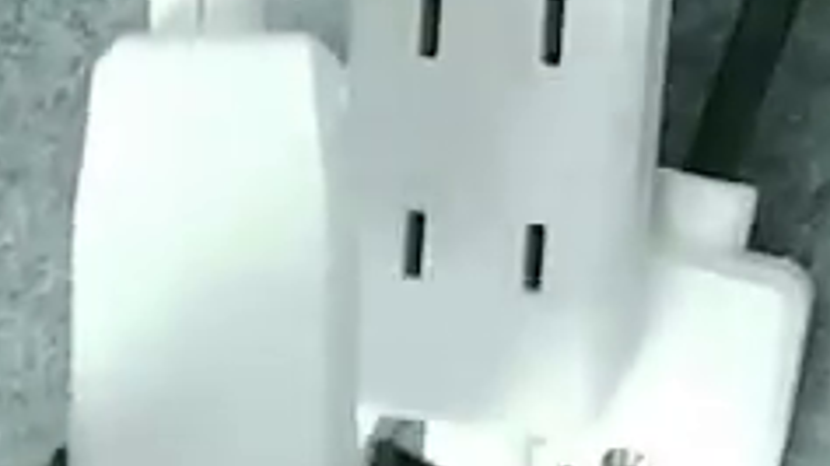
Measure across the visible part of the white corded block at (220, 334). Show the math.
True size ≈ 2.2 cm
Endpoints: (71, 334), (351, 334)
Apparent size = 351 - 71 = 280 px
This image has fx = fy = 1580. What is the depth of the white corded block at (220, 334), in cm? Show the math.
Depth = focal length * true size / apparent size = 1580 * 2.2 / 280 = 12.4 cm
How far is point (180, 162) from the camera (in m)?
0.129
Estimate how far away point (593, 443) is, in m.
0.182
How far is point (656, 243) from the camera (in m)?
0.179
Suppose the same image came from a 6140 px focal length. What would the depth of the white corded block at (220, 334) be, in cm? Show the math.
Depth = focal length * true size / apparent size = 6140 * 2.2 / 280 = 48.2 cm
